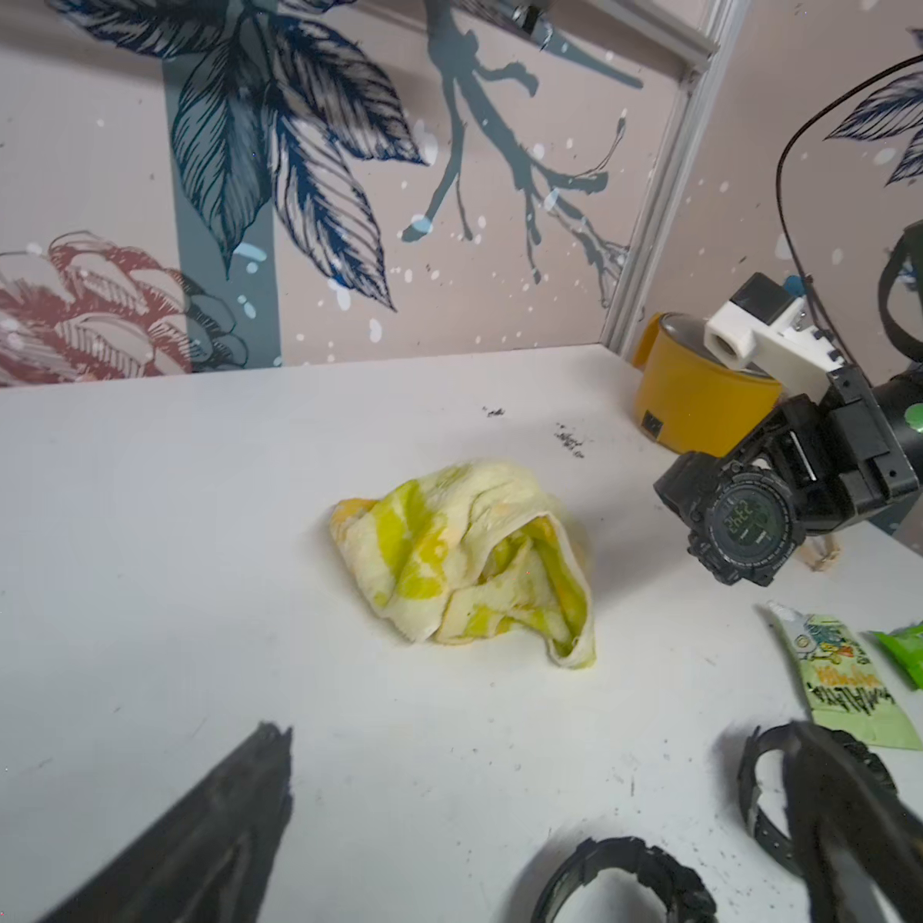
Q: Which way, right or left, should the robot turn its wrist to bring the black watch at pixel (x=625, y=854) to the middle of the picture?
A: right
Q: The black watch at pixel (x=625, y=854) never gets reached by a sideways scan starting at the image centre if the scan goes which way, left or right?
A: left
